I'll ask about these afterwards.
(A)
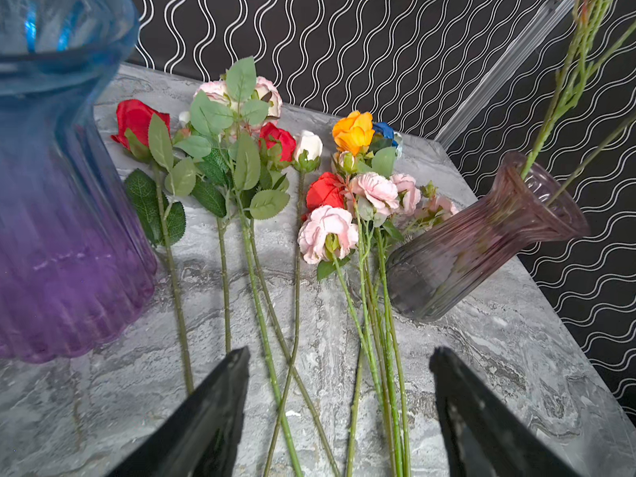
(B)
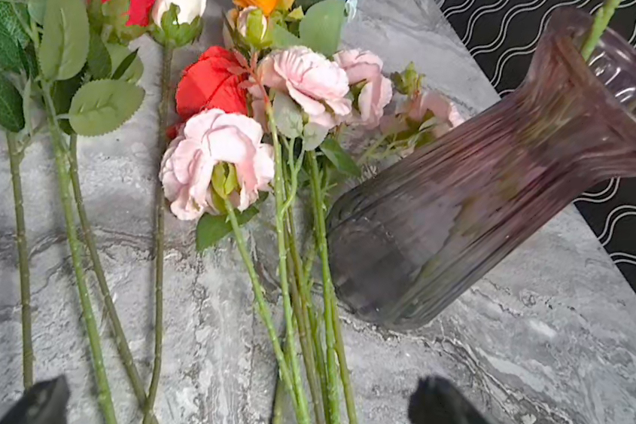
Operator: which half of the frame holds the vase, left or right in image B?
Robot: right
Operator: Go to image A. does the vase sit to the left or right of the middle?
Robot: right
